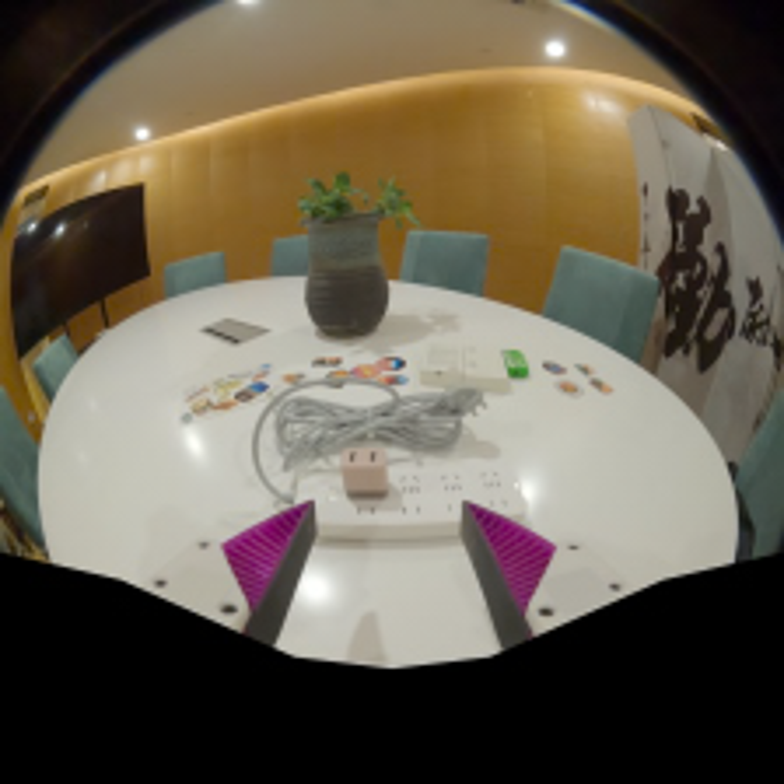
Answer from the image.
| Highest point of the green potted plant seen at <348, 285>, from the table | 40.3 cm |
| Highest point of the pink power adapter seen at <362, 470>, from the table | 7.4 cm |
